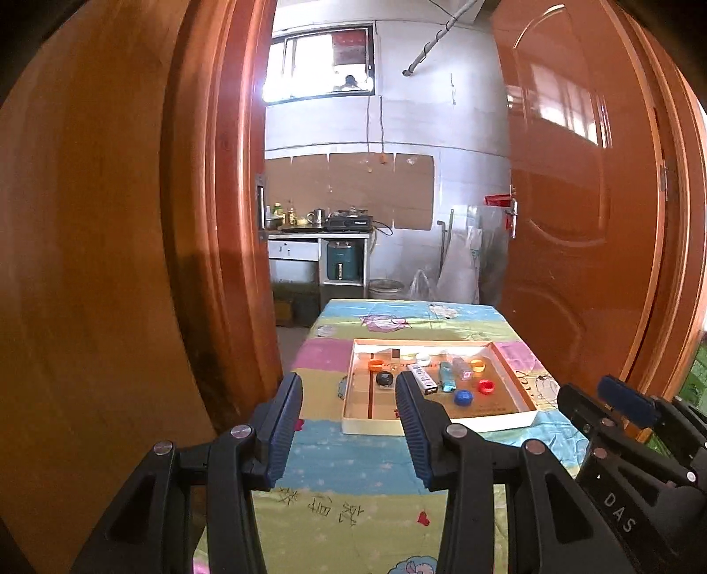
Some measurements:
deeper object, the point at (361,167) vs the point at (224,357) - the point at (361,167)
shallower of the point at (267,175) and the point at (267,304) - the point at (267,304)
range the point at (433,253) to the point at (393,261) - 0.4 m
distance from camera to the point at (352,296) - 2.0 m
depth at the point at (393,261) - 2.3 m
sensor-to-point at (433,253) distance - 2.2 m
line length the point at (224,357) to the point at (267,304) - 0.1 m
